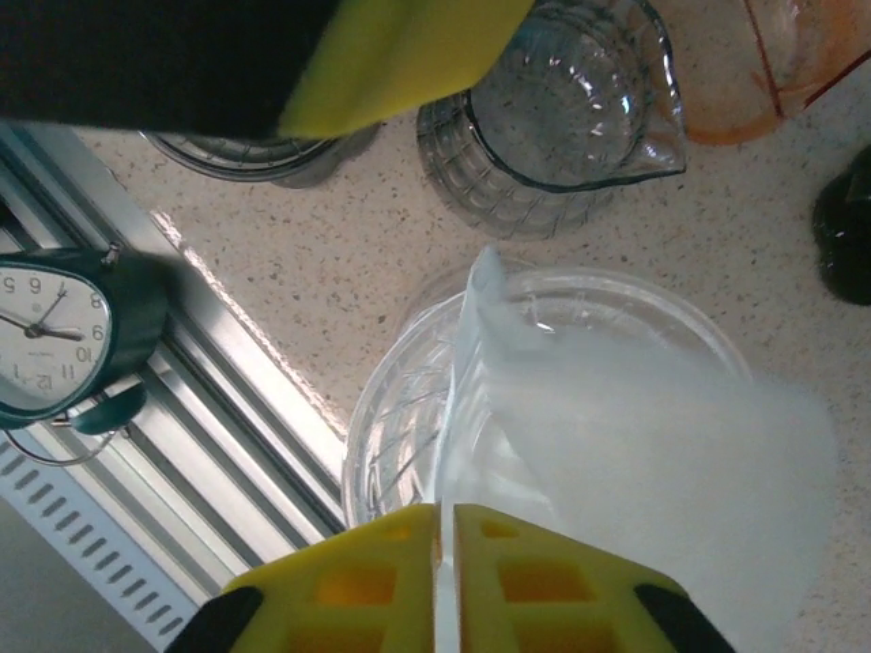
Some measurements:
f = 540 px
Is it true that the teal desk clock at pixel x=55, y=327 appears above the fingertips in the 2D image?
Yes.
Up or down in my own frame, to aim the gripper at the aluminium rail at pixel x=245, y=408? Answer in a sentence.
In the gripper's own frame, pointing straight at the aluminium rail at pixel x=245, y=408 requires the gripper to move down.
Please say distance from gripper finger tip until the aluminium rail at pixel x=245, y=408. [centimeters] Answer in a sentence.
The aluminium rail at pixel x=245, y=408 is located 23.8 centimeters from the end effector's fingertips.
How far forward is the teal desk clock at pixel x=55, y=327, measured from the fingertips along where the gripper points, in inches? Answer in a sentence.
Along the tool axis, the teal desk clock at pixel x=55, y=327 sits beyond the tool tip by 6.1 inches.
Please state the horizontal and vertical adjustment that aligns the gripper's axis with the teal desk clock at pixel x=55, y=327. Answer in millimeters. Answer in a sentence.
To line the gripper up with the teal desk clock at pixel x=55, y=327 in its own frame, it should move 182 millimeters to the left and 35 millimeters down.
